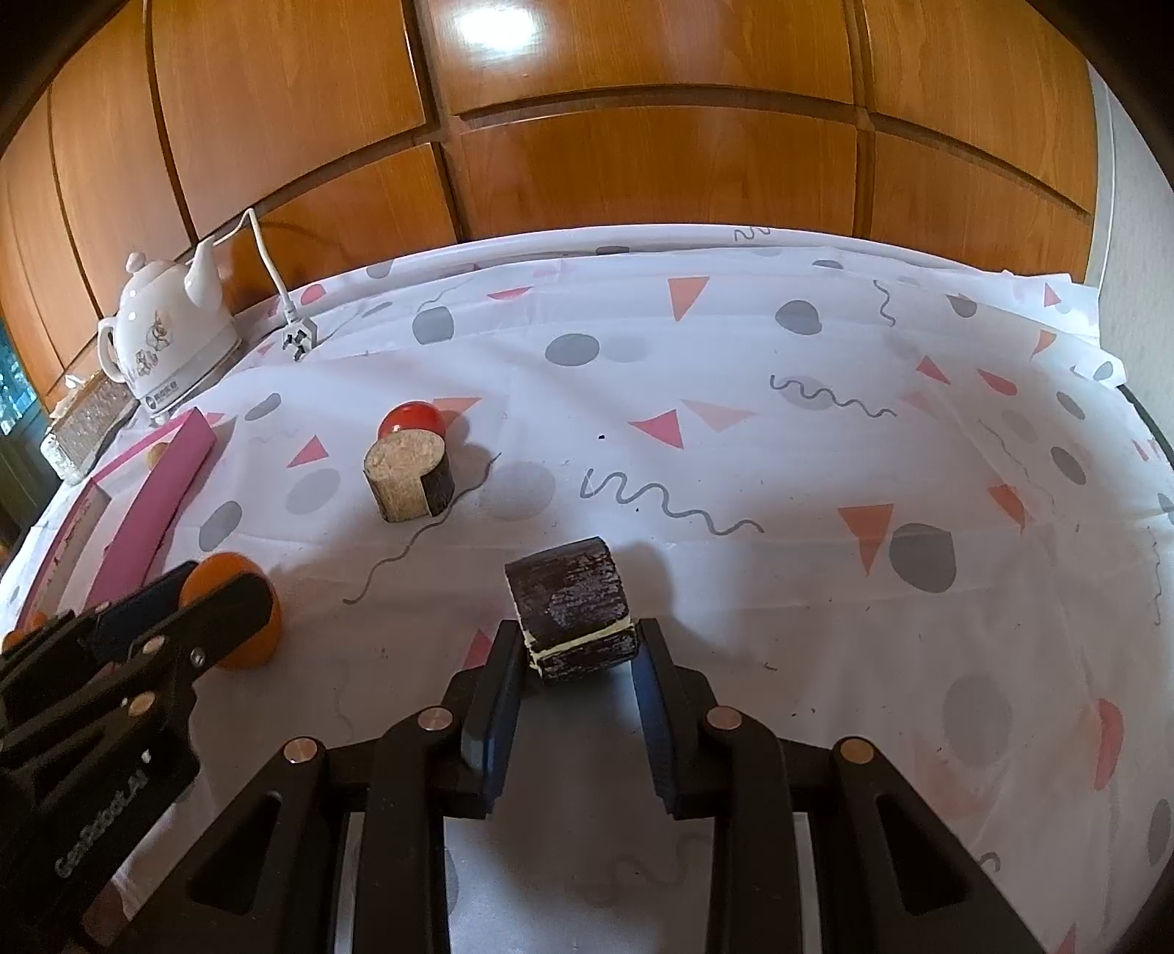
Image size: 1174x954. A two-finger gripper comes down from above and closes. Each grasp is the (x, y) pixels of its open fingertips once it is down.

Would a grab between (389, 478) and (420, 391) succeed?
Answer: No

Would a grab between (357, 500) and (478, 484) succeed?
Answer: Yes

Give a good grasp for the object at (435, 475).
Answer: [[355, 514], [477, 452]]

